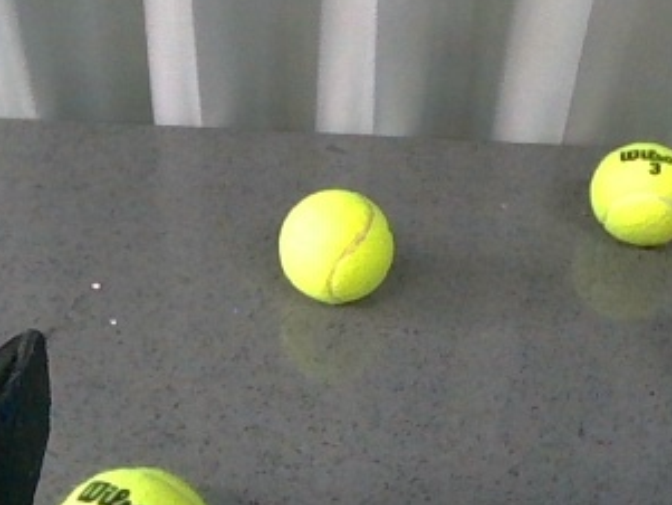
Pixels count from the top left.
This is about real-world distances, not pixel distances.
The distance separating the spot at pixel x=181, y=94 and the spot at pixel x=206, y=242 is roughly 6.6 inches.
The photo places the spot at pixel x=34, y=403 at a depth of 3.9 inches.
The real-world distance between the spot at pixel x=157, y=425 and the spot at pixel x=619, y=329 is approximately 10.8 inches.
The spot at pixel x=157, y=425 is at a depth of 17.8 inches.
